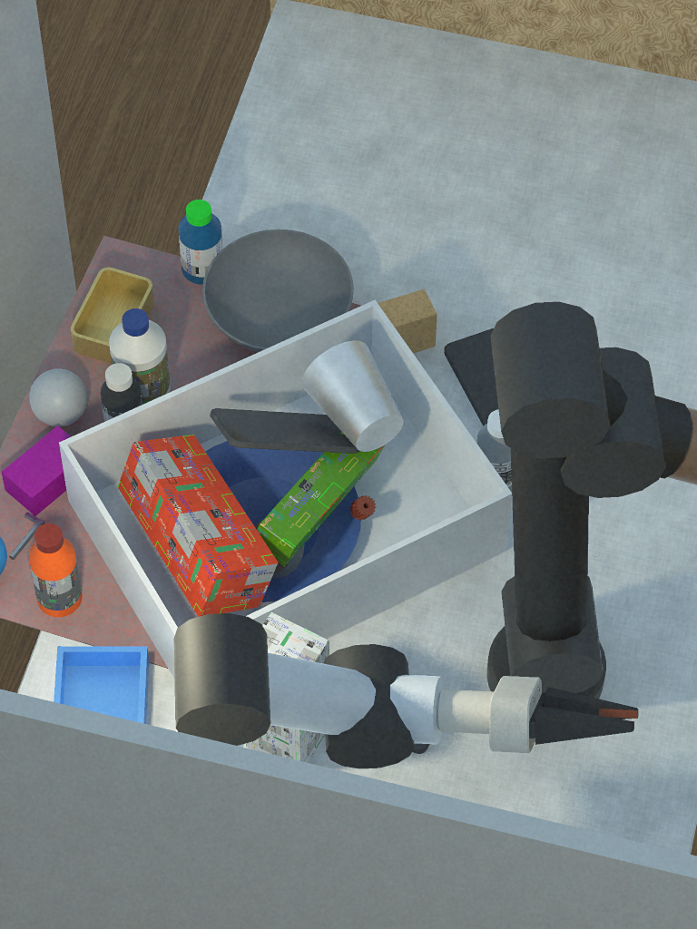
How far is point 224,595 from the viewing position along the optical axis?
2726mm

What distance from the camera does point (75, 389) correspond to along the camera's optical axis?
291.3 cm

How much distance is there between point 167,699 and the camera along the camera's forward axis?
2764mm

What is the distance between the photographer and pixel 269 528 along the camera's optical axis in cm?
275.7

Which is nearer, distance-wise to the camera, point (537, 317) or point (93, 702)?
point (537, 317)

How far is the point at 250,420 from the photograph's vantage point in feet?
9.267

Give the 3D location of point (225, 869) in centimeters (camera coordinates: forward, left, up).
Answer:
(235.7, 11.4, -37.5)

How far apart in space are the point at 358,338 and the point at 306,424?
143 millimetres

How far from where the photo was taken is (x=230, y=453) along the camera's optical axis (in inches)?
114.70

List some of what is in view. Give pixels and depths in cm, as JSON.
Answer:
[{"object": "ball", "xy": [58, 397], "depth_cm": 290.3}, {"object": "tray", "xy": [103, 679], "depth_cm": 277.2}]

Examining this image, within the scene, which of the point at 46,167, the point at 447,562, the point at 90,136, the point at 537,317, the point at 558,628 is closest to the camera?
the point at 537,317

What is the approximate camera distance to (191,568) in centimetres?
273.2

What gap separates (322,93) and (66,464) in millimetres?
691

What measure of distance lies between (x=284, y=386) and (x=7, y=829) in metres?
0.726

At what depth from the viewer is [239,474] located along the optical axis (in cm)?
290.9

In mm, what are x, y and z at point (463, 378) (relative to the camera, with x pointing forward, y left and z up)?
(2987, -135, 101)

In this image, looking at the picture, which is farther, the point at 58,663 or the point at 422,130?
the point at 422,130

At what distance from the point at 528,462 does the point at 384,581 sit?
1.469 feet
